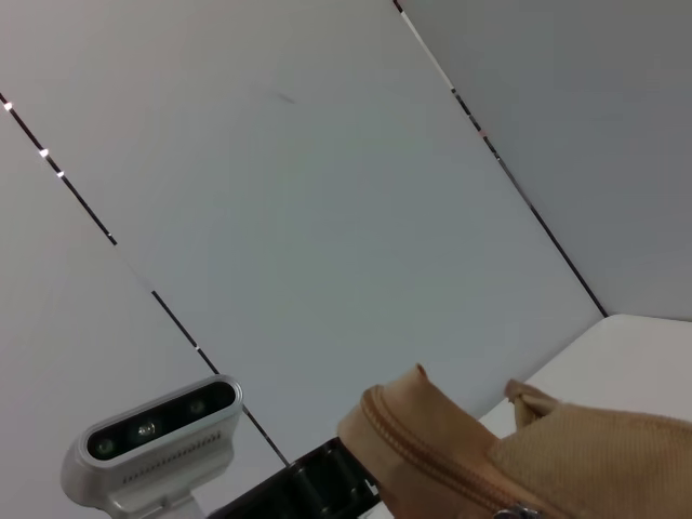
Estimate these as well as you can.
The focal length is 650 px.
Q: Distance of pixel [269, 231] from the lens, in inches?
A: about 28.3 inches
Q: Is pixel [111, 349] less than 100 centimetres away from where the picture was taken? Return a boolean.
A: true
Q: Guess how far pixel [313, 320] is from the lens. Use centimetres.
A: about 73.5 centimetres
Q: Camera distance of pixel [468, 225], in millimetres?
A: about 767 millimetres
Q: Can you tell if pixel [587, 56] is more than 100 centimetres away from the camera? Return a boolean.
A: false
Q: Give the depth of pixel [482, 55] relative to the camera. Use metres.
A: about 0.680 metres
